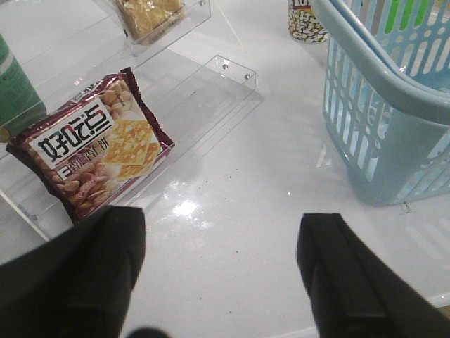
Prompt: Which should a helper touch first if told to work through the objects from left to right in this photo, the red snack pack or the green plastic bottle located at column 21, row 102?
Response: the green plastic bottle

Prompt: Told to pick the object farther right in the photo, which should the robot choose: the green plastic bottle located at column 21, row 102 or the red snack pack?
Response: the red snack pack

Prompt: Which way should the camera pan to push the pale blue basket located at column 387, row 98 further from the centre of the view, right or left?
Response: left

